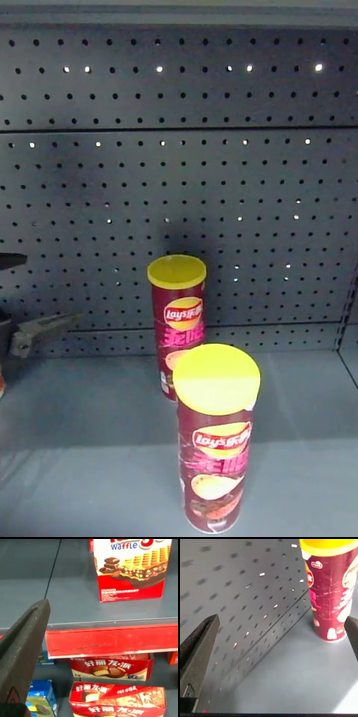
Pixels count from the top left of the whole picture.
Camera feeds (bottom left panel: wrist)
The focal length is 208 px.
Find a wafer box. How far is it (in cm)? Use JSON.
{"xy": [132, 546], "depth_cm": 26.0}
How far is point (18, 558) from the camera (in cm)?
40.7
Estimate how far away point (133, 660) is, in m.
0.577
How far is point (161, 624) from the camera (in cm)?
28.9
